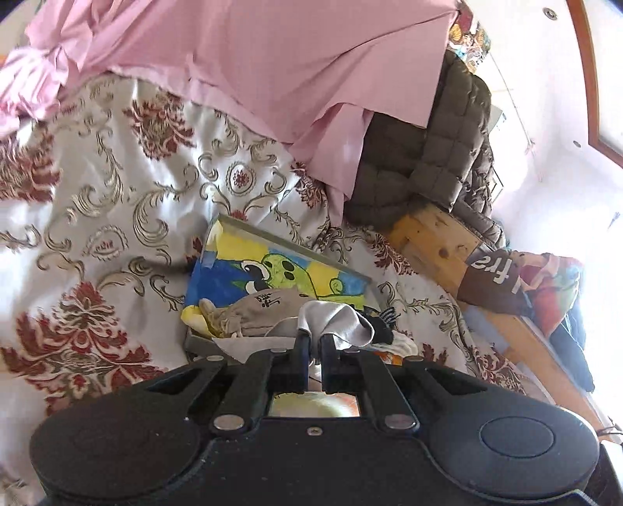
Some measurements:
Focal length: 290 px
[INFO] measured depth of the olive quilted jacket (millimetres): 685
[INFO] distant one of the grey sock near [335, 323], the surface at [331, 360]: grey sock near [335, 323]
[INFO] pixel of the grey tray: [273, 234]
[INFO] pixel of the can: Can't see any can.
